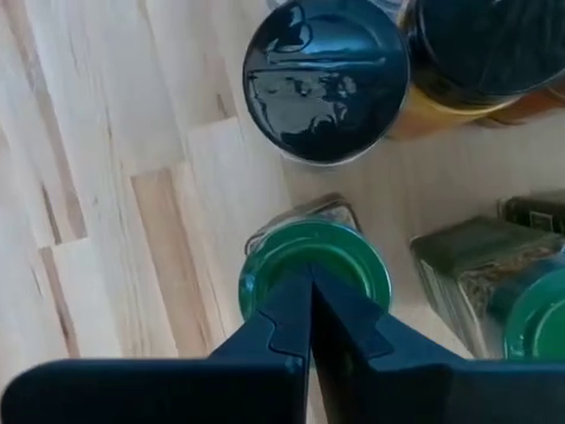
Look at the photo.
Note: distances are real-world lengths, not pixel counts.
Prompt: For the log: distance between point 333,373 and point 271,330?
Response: 20 millimetres.

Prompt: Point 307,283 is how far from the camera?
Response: 91 millimetres.

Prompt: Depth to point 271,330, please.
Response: 67 millimetres.

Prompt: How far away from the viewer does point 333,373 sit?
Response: 77 millimetres.

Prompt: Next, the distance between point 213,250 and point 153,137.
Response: 87 millimetres.

